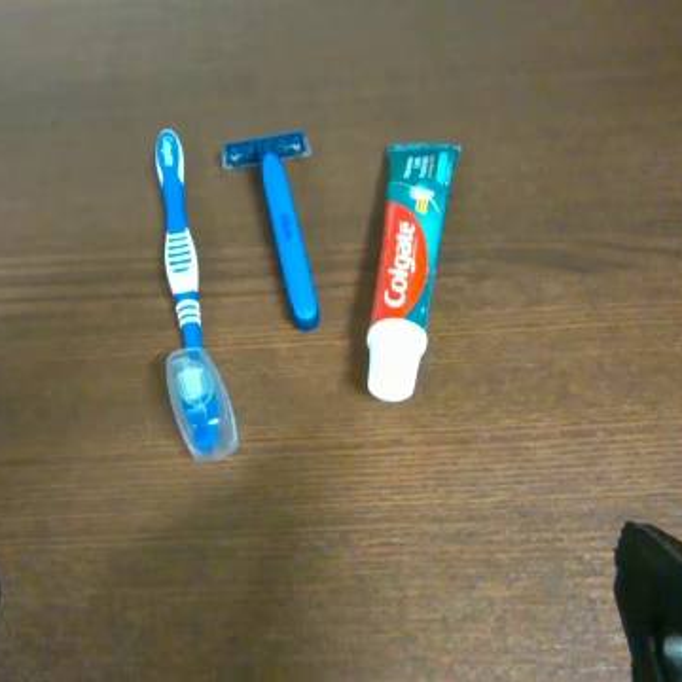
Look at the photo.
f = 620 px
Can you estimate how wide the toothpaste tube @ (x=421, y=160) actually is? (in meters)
I'd estimate 0.021 m.
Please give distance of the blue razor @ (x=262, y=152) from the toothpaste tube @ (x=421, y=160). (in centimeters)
Looks like 7.7 cm.
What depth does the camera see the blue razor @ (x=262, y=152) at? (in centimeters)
Maybe 30.1 cm.
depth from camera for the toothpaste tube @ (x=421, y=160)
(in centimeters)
The camera is 28.4 cm from the toothpaste tube @ (x=421, y=160).
